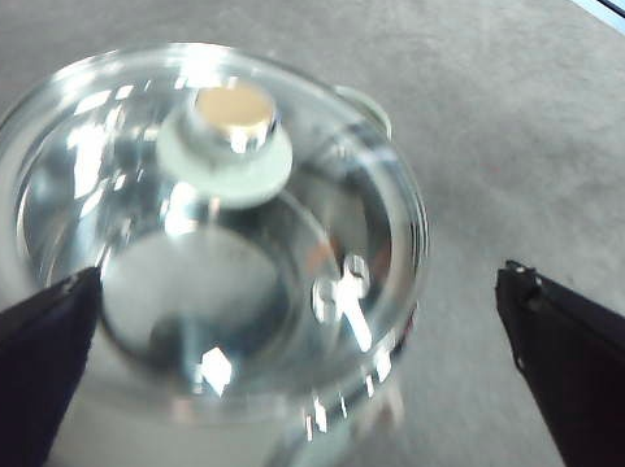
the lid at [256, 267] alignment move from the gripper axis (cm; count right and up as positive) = -3, -16
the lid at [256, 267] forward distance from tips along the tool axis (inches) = 11
